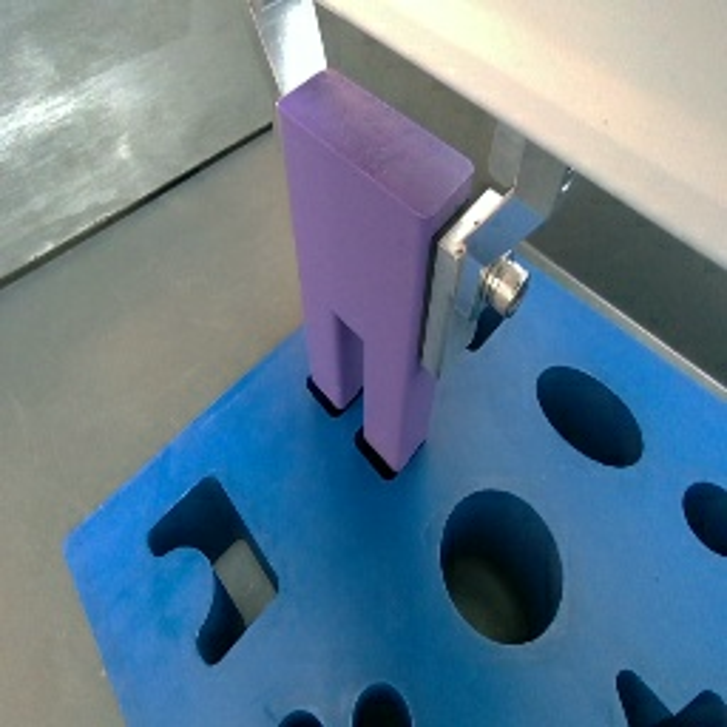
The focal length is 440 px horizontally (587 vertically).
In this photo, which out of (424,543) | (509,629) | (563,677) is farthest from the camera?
(509,629)

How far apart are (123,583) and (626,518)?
18.9cm

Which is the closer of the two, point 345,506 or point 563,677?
point 563,677

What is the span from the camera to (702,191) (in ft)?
0.20

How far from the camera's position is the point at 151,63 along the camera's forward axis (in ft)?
1.22

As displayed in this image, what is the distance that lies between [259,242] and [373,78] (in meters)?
0.16

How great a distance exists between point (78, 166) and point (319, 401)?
11.00 inches

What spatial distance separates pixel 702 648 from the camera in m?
0.14

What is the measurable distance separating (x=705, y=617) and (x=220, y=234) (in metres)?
0.33

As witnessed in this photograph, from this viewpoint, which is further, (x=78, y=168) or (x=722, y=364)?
(x=78, y=168)

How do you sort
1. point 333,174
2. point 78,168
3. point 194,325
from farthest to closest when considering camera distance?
1. point 78,168
2. point 194,325
3. point 333,174

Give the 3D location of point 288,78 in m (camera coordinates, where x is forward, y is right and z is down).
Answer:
(0.123, -0.019, -0.060)

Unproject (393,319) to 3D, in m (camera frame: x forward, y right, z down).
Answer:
(0.127, 0.011, -0.009)

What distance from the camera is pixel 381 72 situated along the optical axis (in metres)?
0.38

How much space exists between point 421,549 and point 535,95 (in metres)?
0.12

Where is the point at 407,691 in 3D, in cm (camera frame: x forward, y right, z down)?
(14.1, 1.7, 7.9)

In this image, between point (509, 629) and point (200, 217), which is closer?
point (509, 629)

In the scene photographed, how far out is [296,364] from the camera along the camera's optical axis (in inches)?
8.27

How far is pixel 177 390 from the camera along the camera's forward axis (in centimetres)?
27.0

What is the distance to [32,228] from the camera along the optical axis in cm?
33.1

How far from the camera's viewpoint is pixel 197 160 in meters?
0.38

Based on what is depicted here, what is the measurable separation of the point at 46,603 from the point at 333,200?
8.18 inches

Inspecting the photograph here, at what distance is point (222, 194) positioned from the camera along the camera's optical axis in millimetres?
369
